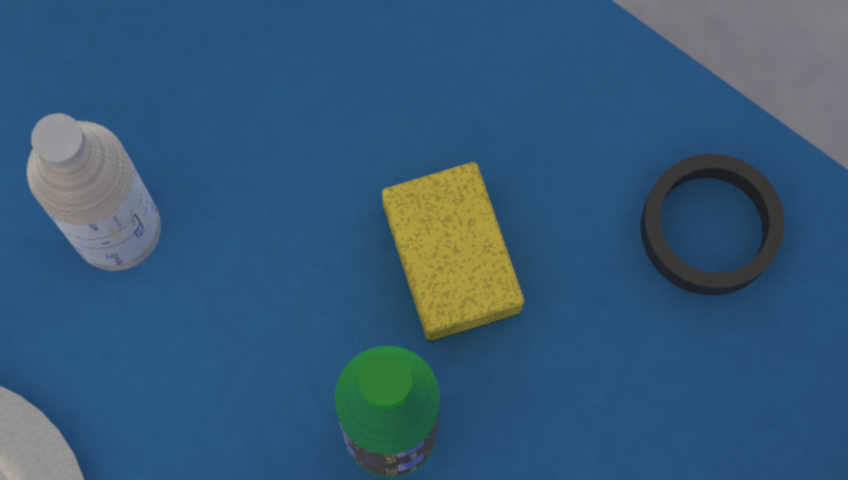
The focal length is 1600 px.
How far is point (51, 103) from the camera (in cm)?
115.7
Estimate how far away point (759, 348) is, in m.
1.112
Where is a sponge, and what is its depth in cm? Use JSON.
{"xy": [452, 252], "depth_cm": 109.2}
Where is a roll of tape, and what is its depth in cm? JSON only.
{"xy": [735, 177], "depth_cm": 112.9}
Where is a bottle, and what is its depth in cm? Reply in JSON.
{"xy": [92, 192], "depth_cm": 98.2}
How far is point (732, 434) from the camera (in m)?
1.096
